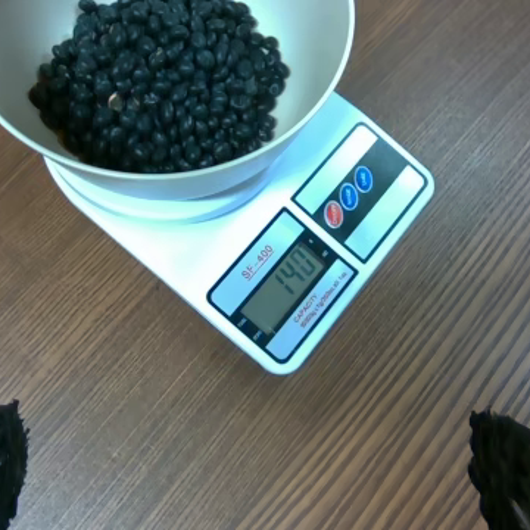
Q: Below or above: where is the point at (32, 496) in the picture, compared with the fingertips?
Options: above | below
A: below
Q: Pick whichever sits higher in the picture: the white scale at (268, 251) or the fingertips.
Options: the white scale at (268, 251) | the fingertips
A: the white scale at (268, 251)
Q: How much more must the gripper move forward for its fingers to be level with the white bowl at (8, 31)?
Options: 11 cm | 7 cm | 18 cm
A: 18 cm
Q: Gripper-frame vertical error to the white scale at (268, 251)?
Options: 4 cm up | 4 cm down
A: 4 cm down
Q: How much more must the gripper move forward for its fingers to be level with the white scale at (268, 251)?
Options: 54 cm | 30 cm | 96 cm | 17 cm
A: 17 cm
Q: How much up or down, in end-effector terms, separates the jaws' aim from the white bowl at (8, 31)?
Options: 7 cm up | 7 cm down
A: 7 cm up
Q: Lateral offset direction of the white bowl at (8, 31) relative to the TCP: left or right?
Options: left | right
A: left
